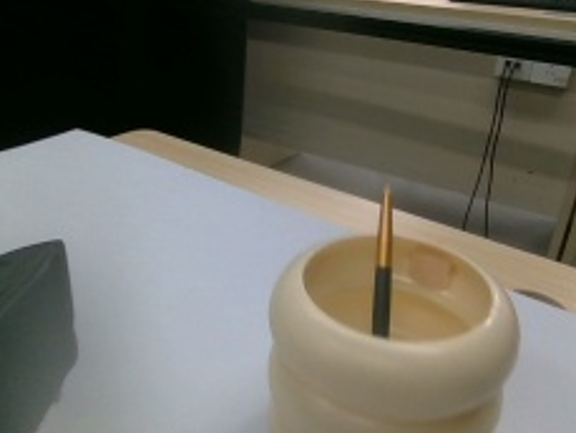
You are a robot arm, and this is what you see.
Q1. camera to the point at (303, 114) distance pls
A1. 176.7 cm.

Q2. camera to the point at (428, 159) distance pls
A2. 158.2 cm.

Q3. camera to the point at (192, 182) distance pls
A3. 54.4 cm.

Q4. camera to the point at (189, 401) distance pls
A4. 29.3 cm.

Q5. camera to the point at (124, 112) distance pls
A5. 117.2 cm.

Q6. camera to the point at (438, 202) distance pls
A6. 174.0 cm.

